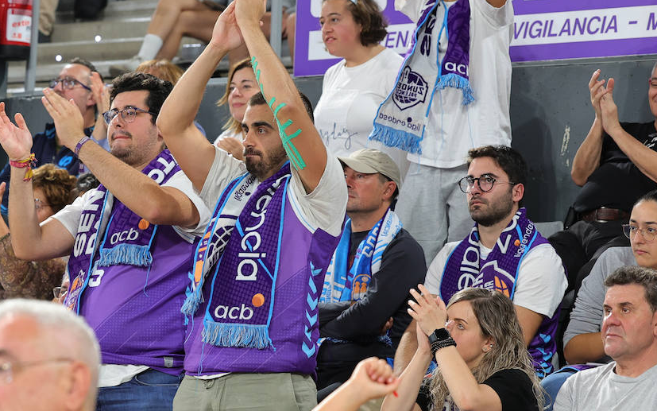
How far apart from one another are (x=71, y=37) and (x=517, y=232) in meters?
8.05

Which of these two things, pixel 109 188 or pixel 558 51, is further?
pixel 558 51

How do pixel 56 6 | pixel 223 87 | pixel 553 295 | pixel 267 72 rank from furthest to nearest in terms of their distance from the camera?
pixel 56 6 > pixel 223 87 > pixel 553 295 > pixel 267 72

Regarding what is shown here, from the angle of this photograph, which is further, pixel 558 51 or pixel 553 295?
pixel 558 51

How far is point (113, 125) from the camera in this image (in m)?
9.33

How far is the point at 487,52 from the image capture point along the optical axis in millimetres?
11887

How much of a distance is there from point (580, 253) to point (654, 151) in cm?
58

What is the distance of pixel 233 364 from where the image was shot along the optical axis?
26.4 feet

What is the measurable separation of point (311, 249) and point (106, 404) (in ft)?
3.15

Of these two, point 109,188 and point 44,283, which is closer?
point 109,188

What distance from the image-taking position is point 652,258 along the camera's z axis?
401 inches

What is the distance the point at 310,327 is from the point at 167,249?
1.00m

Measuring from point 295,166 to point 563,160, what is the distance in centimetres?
520

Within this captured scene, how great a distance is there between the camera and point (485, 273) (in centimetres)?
1031

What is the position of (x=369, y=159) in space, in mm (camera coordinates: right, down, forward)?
(158, -180, 10702)

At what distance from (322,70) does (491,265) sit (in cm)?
376

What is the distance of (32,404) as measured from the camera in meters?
4.89

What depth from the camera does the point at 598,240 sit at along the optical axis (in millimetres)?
11358

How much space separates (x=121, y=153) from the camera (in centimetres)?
926

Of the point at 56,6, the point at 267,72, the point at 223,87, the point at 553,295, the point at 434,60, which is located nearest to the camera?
the point at 267,72

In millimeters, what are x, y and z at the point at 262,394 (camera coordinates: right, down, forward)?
(-193, 553, 8005)

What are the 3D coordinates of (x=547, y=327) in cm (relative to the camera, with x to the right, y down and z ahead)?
(82, 46, 1028)

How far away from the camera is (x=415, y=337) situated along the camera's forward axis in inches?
383
